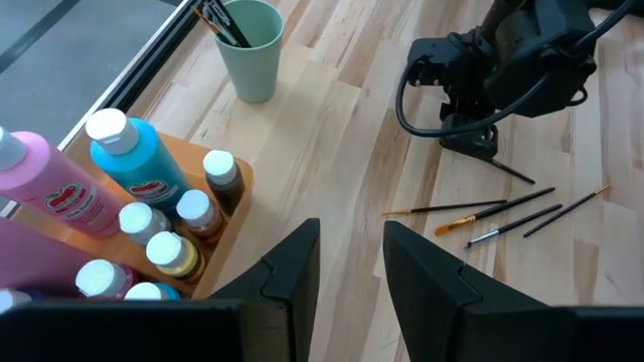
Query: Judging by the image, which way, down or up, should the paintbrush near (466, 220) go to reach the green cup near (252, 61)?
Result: up
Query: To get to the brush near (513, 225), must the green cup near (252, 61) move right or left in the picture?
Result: right
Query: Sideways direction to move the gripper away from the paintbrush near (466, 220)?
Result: left
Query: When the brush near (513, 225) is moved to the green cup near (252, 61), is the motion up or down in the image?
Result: up
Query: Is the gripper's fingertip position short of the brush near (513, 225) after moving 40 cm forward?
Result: no
